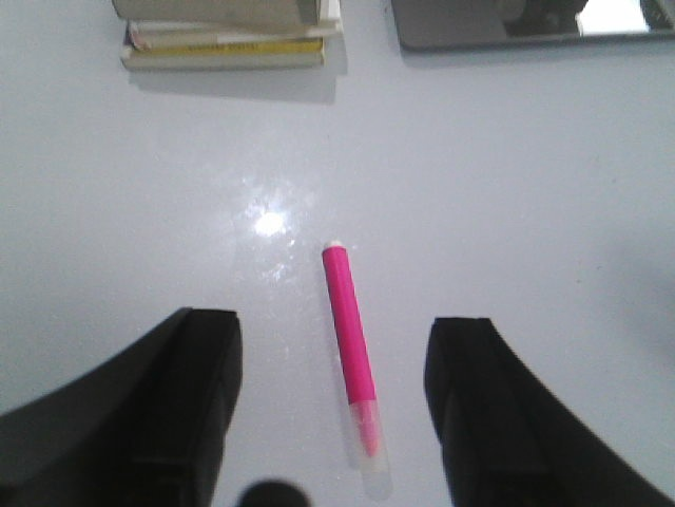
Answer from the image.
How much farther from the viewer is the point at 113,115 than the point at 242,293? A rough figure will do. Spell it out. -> Six centimetres.
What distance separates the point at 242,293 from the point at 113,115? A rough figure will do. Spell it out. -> Seventeen centimetres.
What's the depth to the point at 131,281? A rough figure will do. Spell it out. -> Thirty-two centimetres.
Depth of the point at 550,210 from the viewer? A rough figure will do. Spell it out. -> Thirty-five centimetres.
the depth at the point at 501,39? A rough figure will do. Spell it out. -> Forty-one centimetres.
